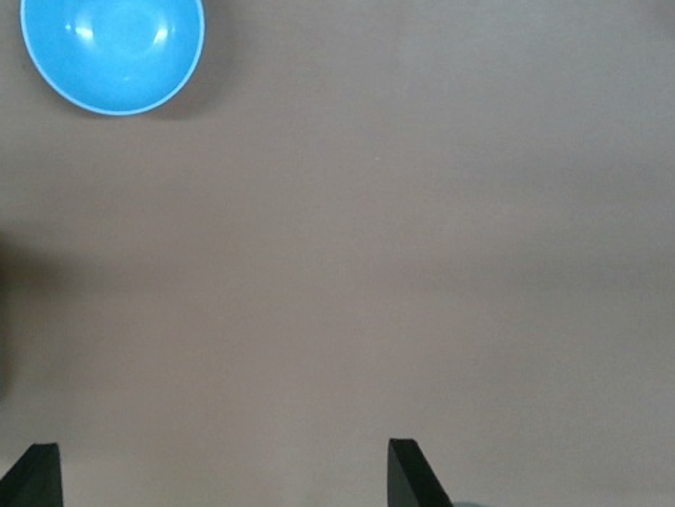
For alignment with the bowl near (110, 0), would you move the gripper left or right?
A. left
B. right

A. left

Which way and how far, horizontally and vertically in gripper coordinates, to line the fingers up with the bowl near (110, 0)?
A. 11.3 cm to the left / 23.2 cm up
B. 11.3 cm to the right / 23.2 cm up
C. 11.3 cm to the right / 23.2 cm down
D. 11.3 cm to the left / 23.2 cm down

A. 11.3 cm to the left / 23.2 cm up

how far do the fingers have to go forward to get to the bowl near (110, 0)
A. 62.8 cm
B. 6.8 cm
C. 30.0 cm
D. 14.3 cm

C. 30.0 cm

